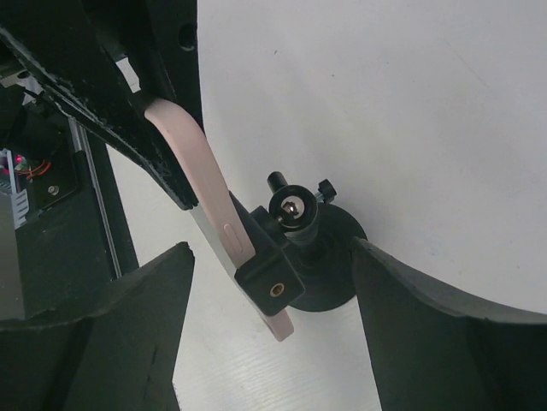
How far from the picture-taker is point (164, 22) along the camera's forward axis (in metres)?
0.111

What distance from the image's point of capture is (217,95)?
1.471 feet

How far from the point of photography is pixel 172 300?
12.0cm

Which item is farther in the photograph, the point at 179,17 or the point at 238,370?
the point at 238,370

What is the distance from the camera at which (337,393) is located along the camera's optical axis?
31.0cm

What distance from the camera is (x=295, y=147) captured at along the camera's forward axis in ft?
1.297

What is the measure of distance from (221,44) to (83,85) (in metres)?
0.416

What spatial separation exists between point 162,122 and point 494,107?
1.196ft

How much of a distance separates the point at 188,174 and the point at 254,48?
0.389 meters

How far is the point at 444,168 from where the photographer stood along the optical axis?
1.132 feet

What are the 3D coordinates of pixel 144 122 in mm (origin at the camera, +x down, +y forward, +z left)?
(-33, 126, 49)

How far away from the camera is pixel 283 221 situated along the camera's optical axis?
185 mm

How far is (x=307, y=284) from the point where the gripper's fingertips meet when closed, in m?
0.192

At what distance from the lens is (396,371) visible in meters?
0.097

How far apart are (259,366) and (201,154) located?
27.4cm

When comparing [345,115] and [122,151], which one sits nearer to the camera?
[122,151]

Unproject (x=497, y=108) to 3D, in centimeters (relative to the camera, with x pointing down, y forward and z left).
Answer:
(-10.8, 34.9, -23.6)

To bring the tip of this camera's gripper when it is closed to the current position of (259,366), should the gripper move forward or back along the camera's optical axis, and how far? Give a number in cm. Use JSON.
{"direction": "forward", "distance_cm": 18.5}

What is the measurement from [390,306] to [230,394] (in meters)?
0.291

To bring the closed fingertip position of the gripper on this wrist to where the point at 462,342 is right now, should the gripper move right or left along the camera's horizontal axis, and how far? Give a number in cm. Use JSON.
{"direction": "right", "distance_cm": 3.6}

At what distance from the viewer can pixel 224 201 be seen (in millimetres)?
134

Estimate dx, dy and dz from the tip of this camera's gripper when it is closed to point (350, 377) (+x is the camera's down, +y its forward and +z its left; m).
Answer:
(0.139, 0.161, -0.073)

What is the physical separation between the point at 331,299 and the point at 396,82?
258mm

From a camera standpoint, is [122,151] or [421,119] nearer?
[122,151]

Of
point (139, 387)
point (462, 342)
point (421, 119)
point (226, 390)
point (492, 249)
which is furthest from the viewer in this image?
point (421, 119)

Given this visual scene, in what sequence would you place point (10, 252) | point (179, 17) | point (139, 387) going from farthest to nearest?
point (10, 252) > point (179, 17) > point (139, 387)

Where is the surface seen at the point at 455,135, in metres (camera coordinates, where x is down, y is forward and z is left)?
(-0.079, 0.352, -0.193)
